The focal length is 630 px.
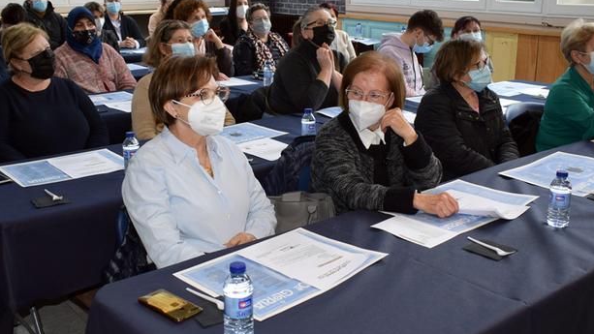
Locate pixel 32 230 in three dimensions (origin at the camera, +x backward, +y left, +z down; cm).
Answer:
(-200, 85, 20)

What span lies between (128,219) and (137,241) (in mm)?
74

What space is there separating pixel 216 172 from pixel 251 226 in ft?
0.71

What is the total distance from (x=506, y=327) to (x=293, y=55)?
265 cm

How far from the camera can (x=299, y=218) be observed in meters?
2.09

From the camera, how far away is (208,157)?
81.2 inches

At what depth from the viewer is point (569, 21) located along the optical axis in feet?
20.2

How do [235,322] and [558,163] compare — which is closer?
[235,322]

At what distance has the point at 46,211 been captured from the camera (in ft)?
6.68

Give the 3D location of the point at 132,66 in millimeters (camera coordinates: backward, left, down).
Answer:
(-5384, 1434, -877)

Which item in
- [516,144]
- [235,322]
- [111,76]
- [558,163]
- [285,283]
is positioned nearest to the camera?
[235,322]

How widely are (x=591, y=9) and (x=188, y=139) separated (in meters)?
5.31

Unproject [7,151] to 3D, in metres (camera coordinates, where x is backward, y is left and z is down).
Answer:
(-2.78, 1.30, -0.07)

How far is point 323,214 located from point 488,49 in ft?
17.4

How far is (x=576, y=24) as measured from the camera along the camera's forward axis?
125 inches

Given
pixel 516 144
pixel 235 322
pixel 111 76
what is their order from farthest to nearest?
1. pixel 111 76
2. pixel 516 144
3. pixel 235 322

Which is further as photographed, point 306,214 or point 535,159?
point 535,159

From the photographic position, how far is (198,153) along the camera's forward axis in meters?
2.04

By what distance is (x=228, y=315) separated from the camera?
4.04 feet

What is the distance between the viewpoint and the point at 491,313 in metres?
1.36

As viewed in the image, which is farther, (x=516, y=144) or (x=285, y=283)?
(x=516, y=144)

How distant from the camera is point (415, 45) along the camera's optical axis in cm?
456

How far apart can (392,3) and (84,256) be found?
21.4ft
